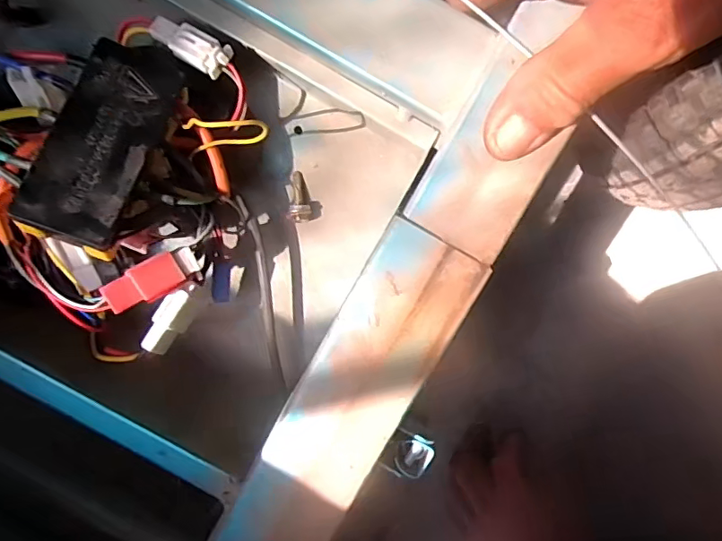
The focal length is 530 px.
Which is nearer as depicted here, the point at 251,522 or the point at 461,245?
the point at 461,245

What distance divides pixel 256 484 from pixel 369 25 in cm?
18.8

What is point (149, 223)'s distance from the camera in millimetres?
231

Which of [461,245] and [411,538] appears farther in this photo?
[411,538]

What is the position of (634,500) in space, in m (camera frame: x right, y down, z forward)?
(0.242, 0.203, 0.455)

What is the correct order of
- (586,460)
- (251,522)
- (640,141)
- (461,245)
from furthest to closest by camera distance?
1. (586,460)
2. (640,141)
3. (251,522)
4. (461,245)

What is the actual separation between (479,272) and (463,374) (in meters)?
0.333

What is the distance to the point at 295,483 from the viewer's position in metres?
0.218

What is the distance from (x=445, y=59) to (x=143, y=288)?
0.152 metres

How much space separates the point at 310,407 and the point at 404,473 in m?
0.070

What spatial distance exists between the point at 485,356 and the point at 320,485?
329 millimetres

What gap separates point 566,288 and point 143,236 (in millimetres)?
400

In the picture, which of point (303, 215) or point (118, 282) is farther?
point (303, 215)

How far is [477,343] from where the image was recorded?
51.7 centimetres

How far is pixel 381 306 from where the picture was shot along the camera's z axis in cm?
20.5

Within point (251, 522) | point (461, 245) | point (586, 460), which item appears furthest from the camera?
point (586, 460)

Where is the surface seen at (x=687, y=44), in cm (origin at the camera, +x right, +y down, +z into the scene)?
(9.0, -6.2, 14.1)

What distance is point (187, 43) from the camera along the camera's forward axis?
0.737ft

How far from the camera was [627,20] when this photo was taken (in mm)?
141

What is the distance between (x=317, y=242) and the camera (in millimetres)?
268

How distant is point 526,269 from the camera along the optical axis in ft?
1.688

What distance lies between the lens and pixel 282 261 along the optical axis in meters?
0.273

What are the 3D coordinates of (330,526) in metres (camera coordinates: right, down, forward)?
(-0.012, 0.106, 0.220)
